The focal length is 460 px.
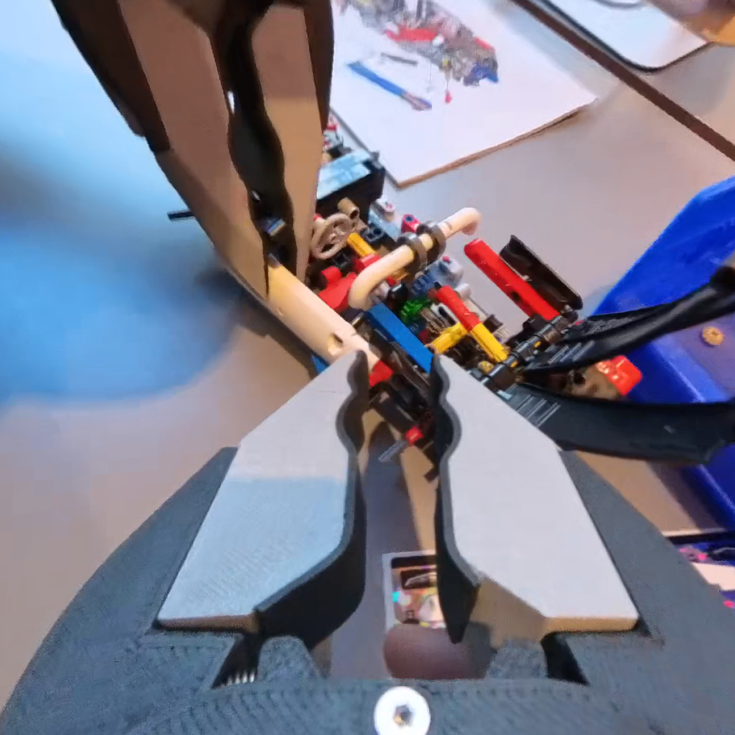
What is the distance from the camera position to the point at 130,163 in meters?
0.294

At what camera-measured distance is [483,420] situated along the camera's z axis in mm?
102

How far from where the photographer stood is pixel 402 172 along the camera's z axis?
12.23 inches

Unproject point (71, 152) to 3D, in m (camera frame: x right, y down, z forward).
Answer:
(-0.171, -0.123, 0.293)

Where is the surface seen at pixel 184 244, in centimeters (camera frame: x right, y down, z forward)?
(-10.0, -6.7, 27.0)

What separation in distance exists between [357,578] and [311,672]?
23 millimetres

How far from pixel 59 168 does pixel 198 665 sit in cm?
31.4

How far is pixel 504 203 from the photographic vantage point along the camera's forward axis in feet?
1.018

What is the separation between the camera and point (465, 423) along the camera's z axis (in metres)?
0.100

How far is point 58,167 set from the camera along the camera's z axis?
11.27 inches

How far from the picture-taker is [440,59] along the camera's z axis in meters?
0.371

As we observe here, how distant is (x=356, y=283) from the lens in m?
0.190

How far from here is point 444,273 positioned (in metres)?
0.220

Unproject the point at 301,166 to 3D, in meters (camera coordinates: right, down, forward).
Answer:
(-0.025, -0.080, 0.195)

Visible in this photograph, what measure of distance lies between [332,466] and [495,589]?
0.039 metres

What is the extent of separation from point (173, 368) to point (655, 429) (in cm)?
21.0

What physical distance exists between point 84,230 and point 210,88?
141 mm
